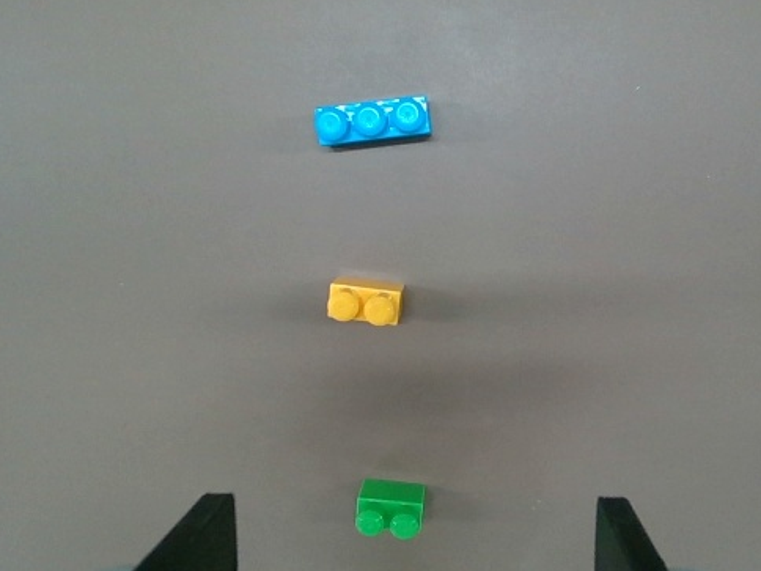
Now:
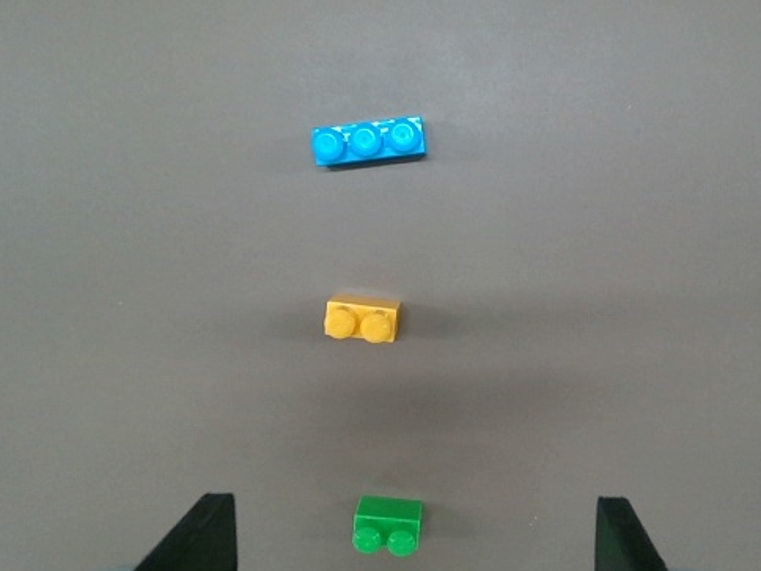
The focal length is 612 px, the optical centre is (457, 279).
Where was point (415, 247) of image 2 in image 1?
[420, 229]
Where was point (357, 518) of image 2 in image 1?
[360, 501]
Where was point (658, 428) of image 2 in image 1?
[662, 413]
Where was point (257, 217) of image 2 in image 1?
[259, 198]
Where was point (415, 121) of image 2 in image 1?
[420, 101]
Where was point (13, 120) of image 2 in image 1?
[11, 97]
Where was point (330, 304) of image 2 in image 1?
[334, 286]
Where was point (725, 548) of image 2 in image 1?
[728, 533]
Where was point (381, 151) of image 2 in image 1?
[385, 131]
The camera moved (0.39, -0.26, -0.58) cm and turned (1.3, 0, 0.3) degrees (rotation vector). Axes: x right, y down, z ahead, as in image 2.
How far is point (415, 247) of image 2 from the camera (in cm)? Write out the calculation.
Match in image 1: (420, 229)
Lens distortion: small
With the camera's turn undone = (420, 229) rotated by (-1.3, 0, -0.3) degrees = (420, 243)
Disparity in x = 420 - 415 = 5 px, too small to triangulate
Depth ≈ 57.1 cm
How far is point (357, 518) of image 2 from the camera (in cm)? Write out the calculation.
Match in image 1: (360, 501)
Lens distortion: small
With the camera's turn undone = (360, 501) rotated by (-1.3, 0, -0.3) degrees = (360, 517)
Disparity in x = 360 - 357 = 3 px, too small to triangulate
Depth ≈ 57.3 cm
